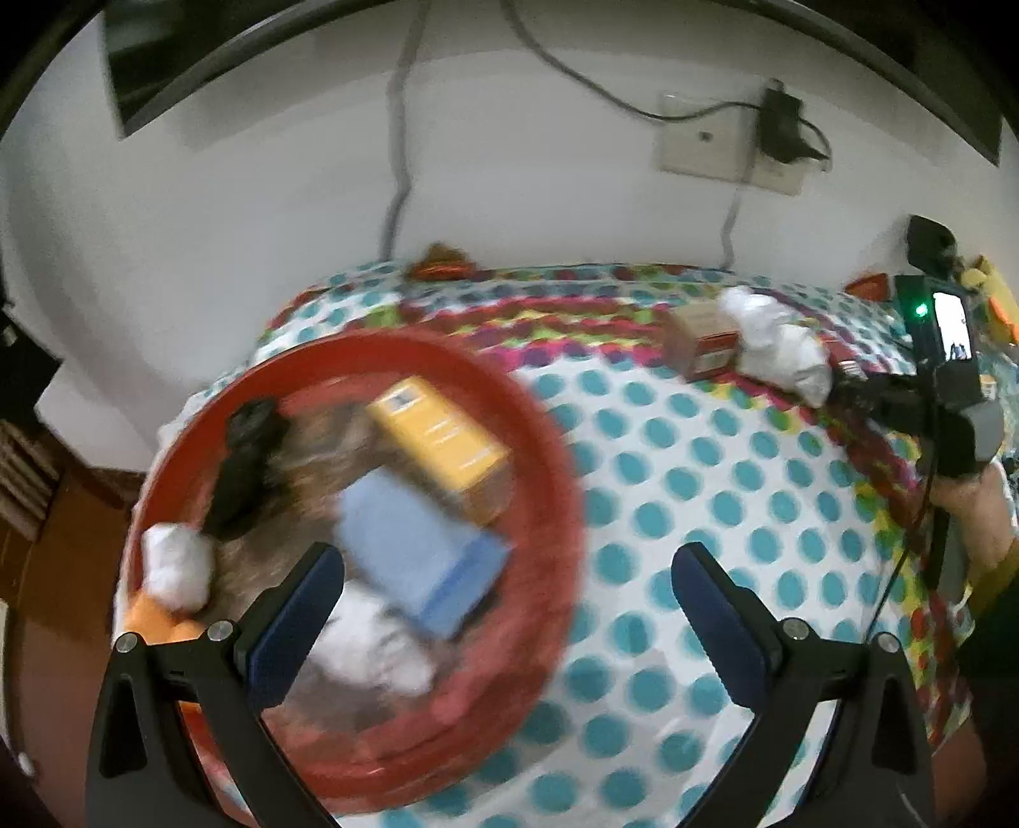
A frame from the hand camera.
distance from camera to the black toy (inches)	9
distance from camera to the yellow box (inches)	8
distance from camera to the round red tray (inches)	8
